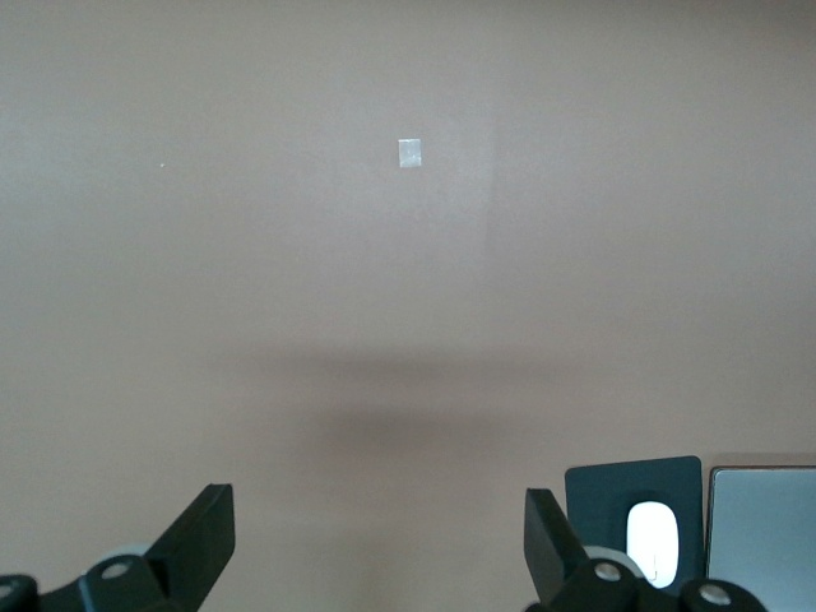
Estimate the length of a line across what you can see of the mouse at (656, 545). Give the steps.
Physical size ≈ 6.2 cm
Opposite edges: (626, 545), (678, 545)
Apparent size = 678 − 626 = 52 px
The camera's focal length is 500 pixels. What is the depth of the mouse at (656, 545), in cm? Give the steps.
Depth = focal length × physical size ÷ apparent size = 500 × 6.2 ÷ 52 = 59.6 cm
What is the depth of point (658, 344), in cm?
56.6
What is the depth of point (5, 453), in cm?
60.3
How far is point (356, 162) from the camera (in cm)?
54.8
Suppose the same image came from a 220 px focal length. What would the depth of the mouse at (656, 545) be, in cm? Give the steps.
Depth = focal length × physical size ÷ apparent size = 220 × 6.2 ÷ 52 = 26.2 cm
